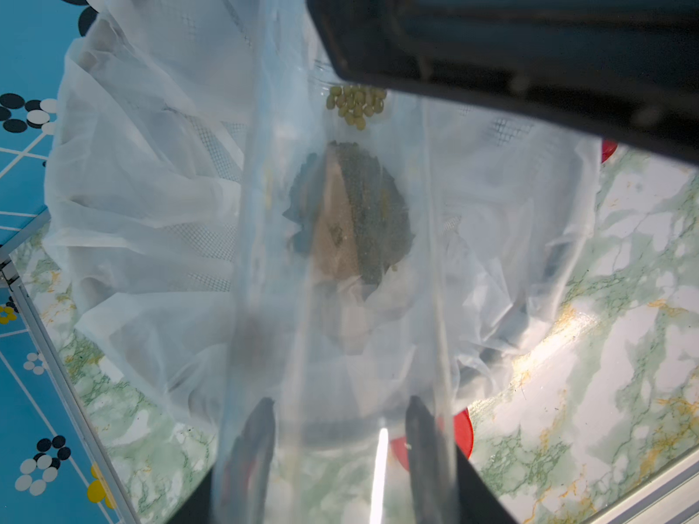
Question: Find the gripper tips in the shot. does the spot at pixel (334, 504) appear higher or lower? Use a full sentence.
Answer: The spot at pixel (334, 504) is lower in the shot.

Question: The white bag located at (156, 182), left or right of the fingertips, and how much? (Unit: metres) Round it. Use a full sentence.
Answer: The lateral move that lines the hand up with the white bag located at (156, 182) is 0.11 metres to the left.

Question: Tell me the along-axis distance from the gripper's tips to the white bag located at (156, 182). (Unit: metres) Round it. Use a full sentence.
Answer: The forward distance from the fingertips along the gripper's axis to the white bag located at (156, 182) is 0.11 metres.

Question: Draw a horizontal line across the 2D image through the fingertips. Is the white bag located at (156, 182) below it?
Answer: No.

